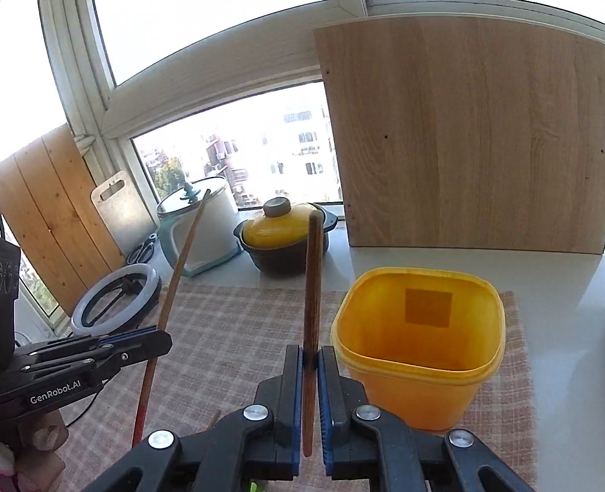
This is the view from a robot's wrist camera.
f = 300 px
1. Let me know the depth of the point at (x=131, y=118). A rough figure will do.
Roughly 0.65 m from the viewpoint.
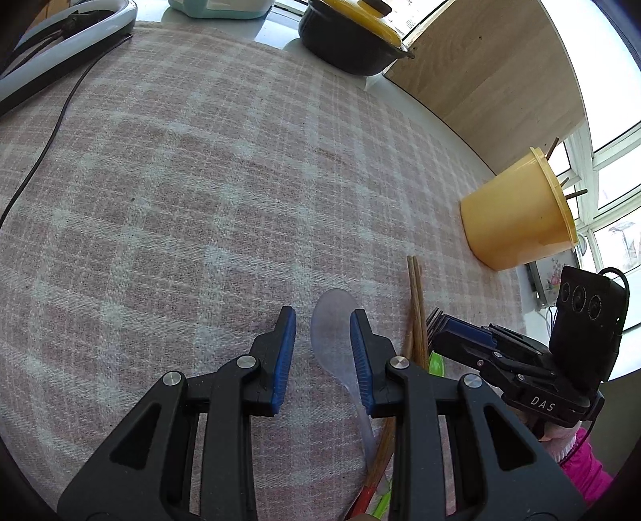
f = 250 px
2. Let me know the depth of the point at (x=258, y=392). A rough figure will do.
Roughly 0.07 m from the viewpoint.
